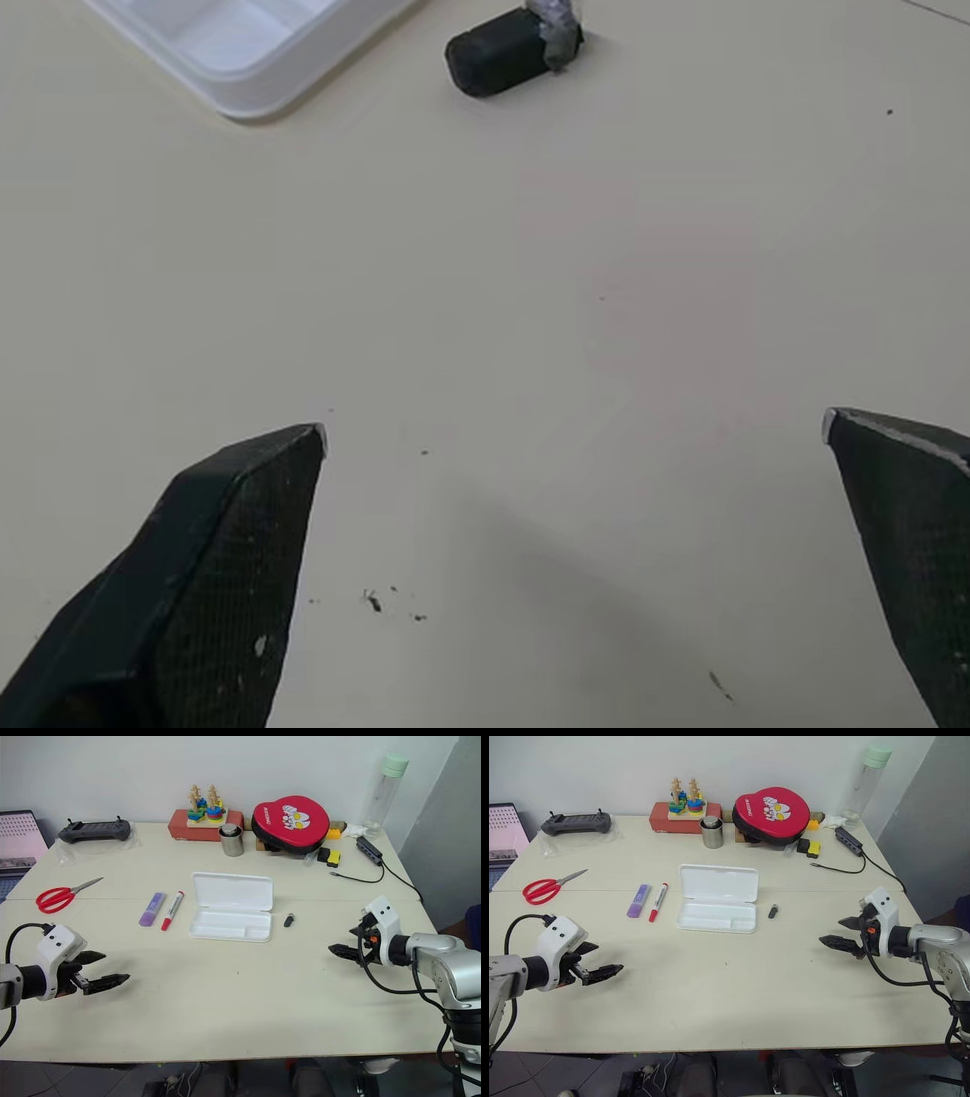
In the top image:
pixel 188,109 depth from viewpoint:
24 cm.
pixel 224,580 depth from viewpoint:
7 cm.
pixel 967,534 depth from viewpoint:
7 cm.
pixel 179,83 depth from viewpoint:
25 cm.
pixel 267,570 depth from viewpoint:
8 cm.
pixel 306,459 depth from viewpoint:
10 cm.
